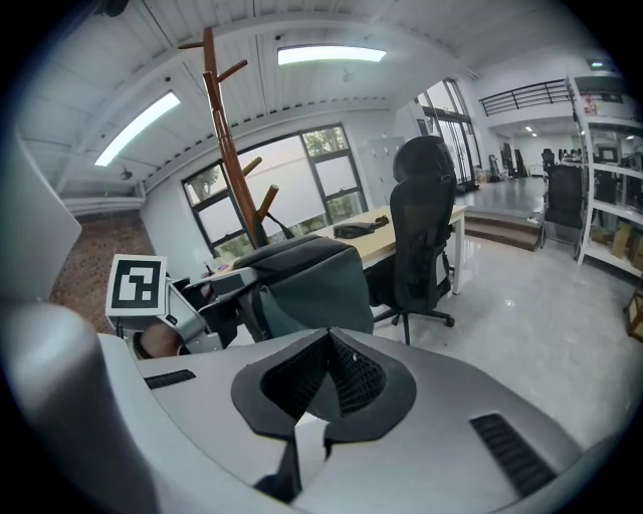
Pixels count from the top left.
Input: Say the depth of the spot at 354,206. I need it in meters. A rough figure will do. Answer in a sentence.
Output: That's 3.1 m.
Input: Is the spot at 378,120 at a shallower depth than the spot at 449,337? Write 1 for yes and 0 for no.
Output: 0
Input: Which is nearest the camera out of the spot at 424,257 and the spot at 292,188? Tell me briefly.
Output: the spot at 424,257
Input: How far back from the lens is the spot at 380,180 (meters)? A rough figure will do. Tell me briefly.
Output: 2.3 m, roughly.
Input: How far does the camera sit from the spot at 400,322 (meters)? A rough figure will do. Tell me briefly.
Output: Depth: 1.0 m.
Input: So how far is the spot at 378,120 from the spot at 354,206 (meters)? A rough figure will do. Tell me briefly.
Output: About 1.9 m apart.
